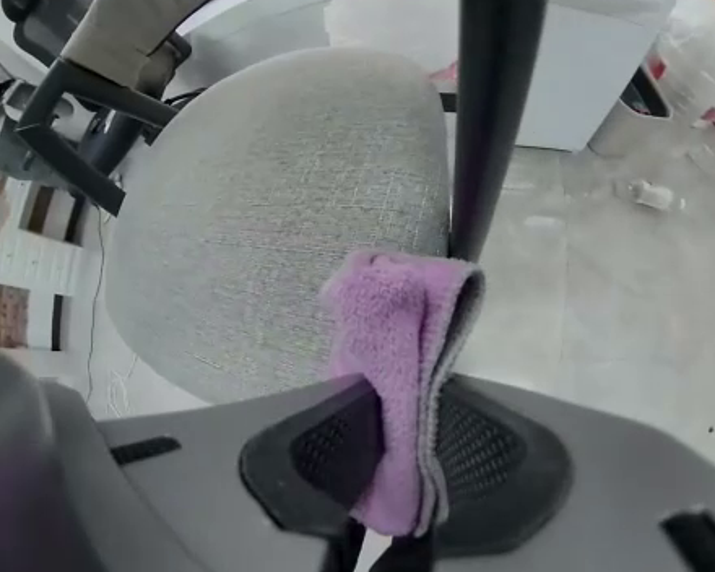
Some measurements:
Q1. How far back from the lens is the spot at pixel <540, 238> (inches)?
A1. roughly 19 inches

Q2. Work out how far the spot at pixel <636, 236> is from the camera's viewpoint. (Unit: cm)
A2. roughly 37 centimeters

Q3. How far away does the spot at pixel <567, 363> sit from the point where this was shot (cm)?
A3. roughly 43 centimeters

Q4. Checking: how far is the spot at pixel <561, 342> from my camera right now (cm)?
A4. roughly 44 centimeters

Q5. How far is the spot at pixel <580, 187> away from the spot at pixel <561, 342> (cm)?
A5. roughly 41 centimeters

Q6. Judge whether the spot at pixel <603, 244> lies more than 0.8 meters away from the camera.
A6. no

